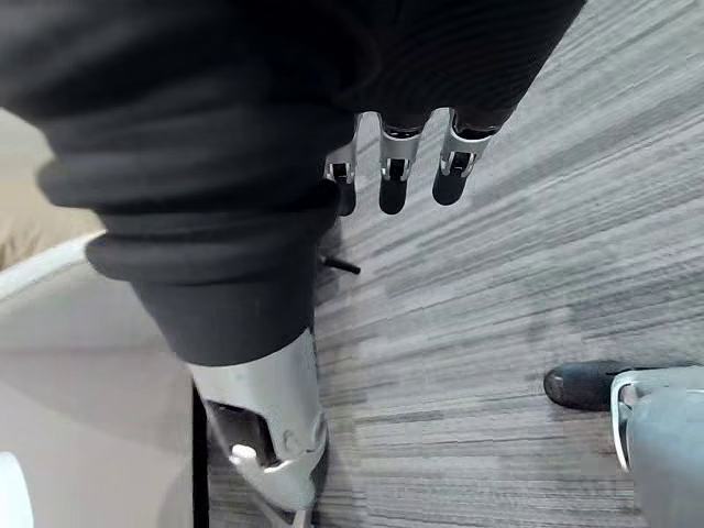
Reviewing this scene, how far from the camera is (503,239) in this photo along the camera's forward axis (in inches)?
24.52

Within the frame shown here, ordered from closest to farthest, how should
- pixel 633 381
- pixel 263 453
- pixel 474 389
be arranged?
pixel 263 453
pixel 633 381
pixel 474 389

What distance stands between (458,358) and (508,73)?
0.634m

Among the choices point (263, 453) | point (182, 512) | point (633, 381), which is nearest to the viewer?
point (263, 453)

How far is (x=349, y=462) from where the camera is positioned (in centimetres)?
75.7

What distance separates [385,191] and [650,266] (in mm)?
517

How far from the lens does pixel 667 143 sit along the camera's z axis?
1.629 ft

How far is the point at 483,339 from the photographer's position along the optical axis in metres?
0.611

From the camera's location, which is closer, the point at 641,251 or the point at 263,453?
the point at 263,453

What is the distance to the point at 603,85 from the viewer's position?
56.6 centimetres

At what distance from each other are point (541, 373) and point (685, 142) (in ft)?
1.335

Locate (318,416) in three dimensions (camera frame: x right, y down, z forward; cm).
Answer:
(-0.6, 3.5, 8.3)

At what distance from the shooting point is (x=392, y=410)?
0.706 meters

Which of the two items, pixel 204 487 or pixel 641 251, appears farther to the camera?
pixel 204 487

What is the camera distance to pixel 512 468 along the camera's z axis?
0.549 metres

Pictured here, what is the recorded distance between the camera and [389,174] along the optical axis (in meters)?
0.175

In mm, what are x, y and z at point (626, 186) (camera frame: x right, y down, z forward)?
(446, -141, 520)

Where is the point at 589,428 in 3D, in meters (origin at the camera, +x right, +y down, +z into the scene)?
(0.368, 0.228, 0.494)

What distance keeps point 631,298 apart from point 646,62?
0.390 metres

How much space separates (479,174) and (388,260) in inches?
10.18

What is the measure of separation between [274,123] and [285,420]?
2.41 inches

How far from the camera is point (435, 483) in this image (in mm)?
625

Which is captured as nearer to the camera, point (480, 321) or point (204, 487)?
point (480, 321)
